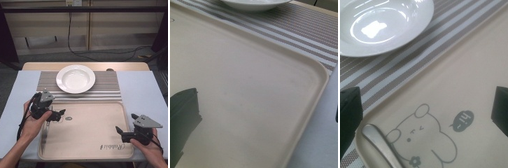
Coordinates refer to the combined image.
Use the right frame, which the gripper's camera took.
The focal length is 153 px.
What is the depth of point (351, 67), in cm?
24.7
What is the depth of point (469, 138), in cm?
17.1
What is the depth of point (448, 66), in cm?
22.5
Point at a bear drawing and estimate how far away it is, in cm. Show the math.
Pixel: (417, 139)
Opposite edges: (399, 158), (441, 130)
Size in pixels = √((441 − 399)² + (158 − 130)²) = 50 px
Physical size ≈ 5.7 cm
Depth = focal length × physical size ÷ size in pixels = 153 × 5.7 ÷ 50 = 17.4 cm
